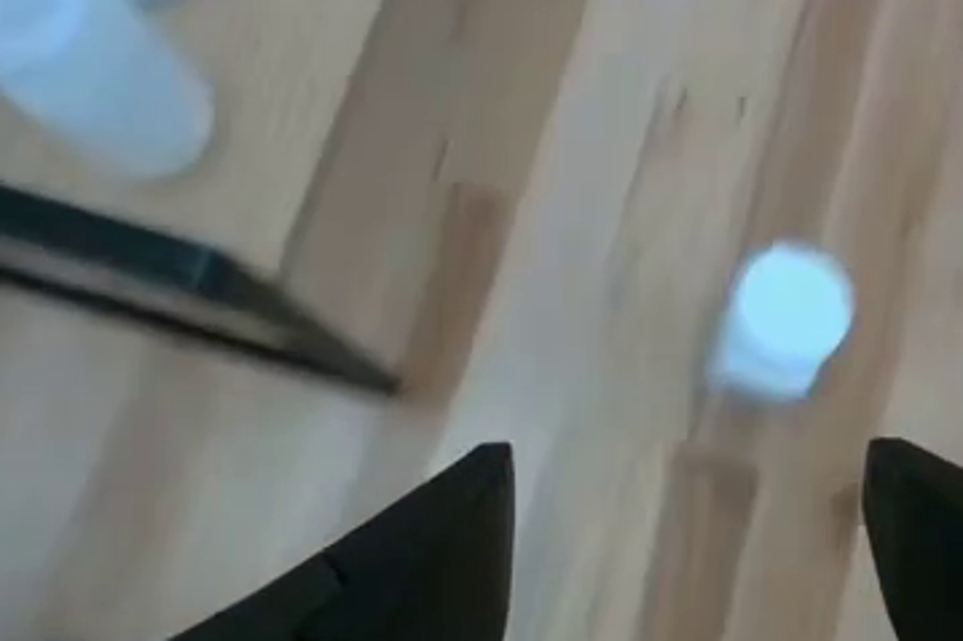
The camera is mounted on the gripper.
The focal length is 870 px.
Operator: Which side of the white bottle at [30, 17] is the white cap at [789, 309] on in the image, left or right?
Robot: right
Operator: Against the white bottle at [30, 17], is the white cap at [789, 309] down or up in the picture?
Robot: down
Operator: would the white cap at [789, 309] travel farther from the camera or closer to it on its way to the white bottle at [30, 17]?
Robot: closer
